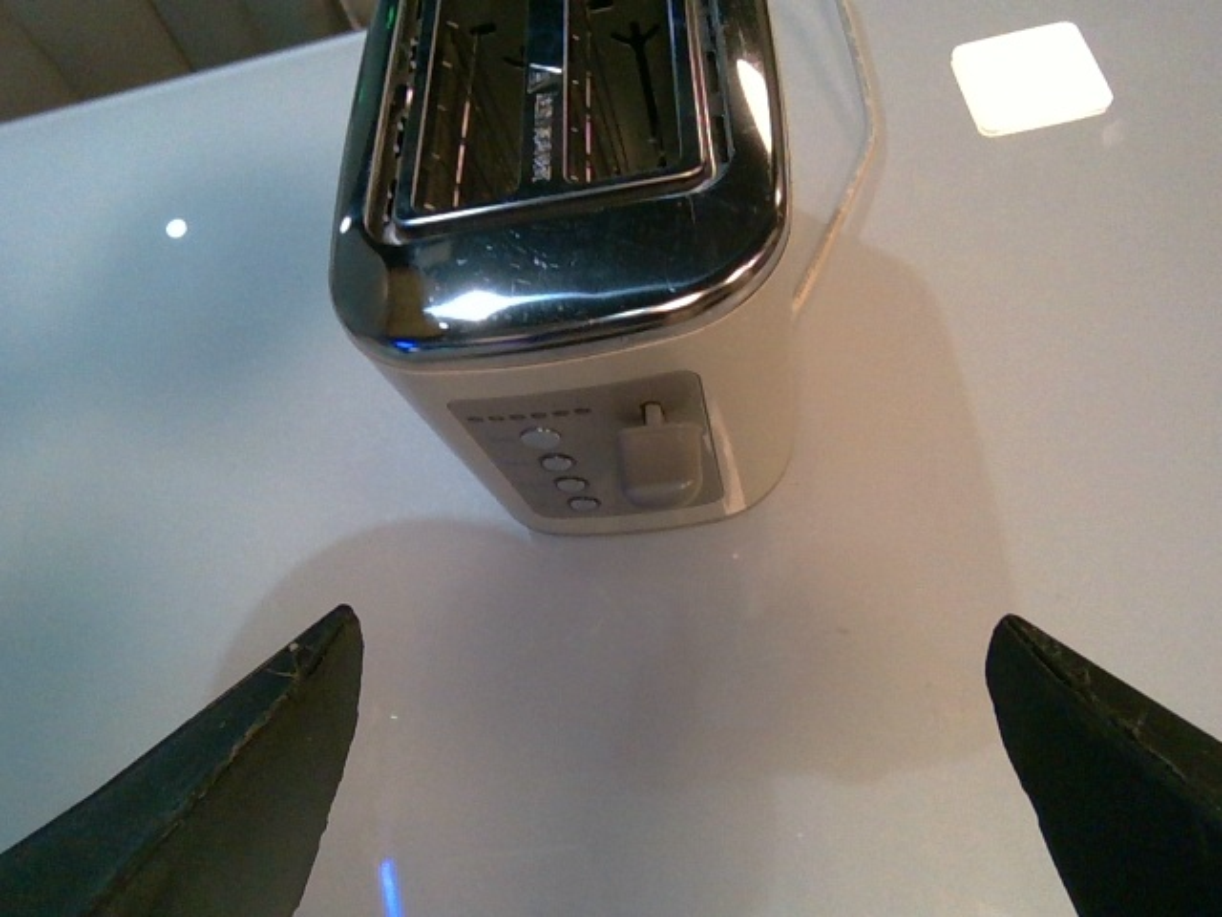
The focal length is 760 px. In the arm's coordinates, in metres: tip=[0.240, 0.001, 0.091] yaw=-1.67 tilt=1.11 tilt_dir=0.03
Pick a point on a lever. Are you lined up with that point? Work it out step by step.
Lever: at (659, 459)
Spot straight below the gripper: (774, 850)
Offset right in the picture ≈ -0.019 m
Offset up in the picture ≈ 0.104 m
Picture right, in the arm's axes = (cos(yaw), sin(yaw)) = (cos(-1.67), sin(-1.67)) = (-0.099, -0.995)
Picture up, in the arm's axes = (-sin(yaw), cos(yaw)) = (0.995, -0.099)
Move = offset right · picture right + offset up · picture up = -0.019 · (-0.099, -0.995) + 0.104 · (0.995, -0.099) = (0.105, 0.009) m
Target = tip + move = (0.240, 0.001) + (0.105, 0.009) = (0.345, 0.010) m
Distance to move = √(0.105² + 0.009²) = 0.105 m
Lined up (within 0.02 m)? 0.105 ≥ 0.02, so no
